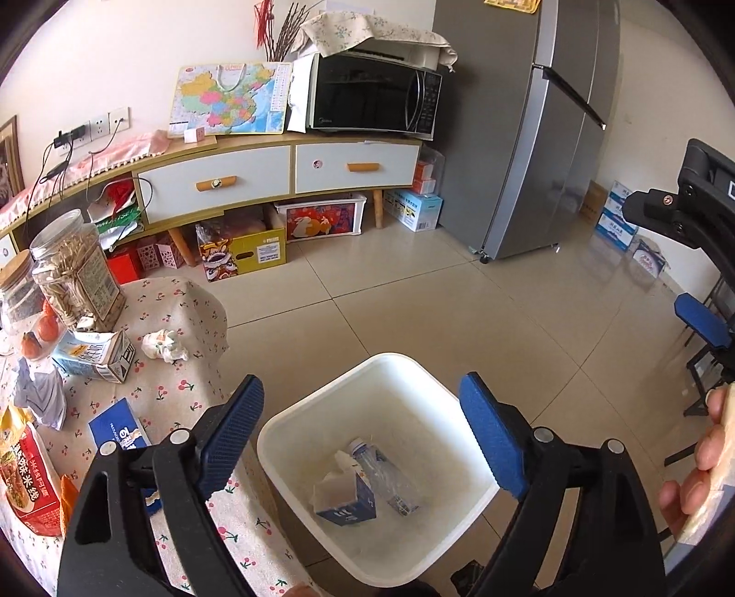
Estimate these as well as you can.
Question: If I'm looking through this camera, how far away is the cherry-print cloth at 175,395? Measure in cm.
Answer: 22.7 centimeters

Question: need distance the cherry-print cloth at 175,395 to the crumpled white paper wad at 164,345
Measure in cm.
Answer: 5.3 centimeters

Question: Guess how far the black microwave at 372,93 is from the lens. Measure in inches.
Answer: 27.4 inches

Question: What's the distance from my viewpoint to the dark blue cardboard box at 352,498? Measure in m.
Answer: 0.272 meters

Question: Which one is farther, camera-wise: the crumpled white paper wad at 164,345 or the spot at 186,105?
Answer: The spot at 186,105

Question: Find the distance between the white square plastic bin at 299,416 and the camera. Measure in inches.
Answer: 11.7 inches

